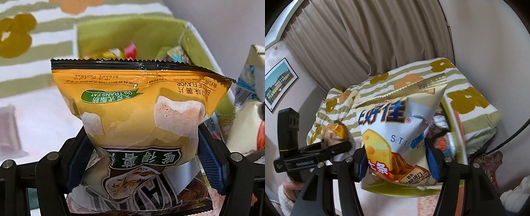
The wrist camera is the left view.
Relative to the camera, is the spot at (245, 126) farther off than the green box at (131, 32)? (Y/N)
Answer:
N.
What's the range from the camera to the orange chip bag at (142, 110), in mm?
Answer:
Close to 82 millimetres.
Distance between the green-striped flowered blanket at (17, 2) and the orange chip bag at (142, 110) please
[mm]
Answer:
roughly 886 millimetres
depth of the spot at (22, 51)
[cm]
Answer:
Somewhere near 50.1 centimetres.
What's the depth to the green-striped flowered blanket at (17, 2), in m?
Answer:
It's about 0.552 metres away.
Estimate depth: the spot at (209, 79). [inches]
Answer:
3.4 inches, roughly.
